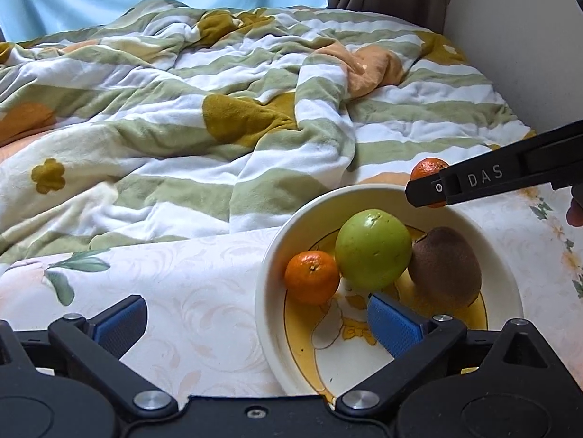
A gripper closing on the green fruit located at [374, 245] needs an opening of about 0.052 m.
